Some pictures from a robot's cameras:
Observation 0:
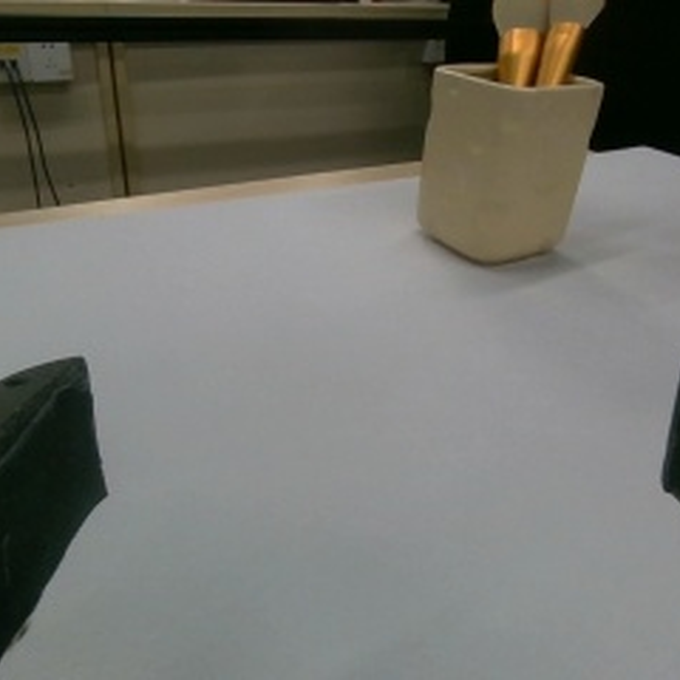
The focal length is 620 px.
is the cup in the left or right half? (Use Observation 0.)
right
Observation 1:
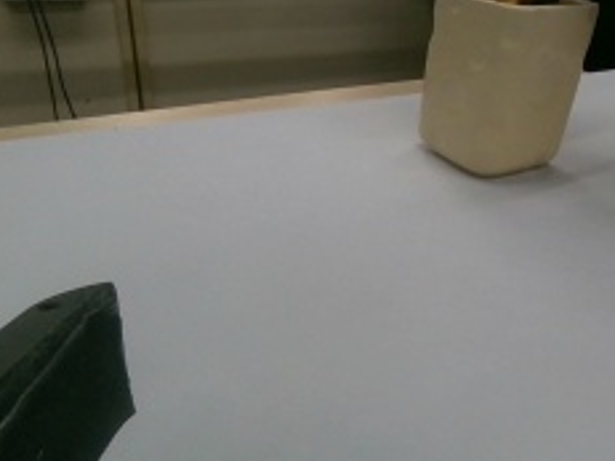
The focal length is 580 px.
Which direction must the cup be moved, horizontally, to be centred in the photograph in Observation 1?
left
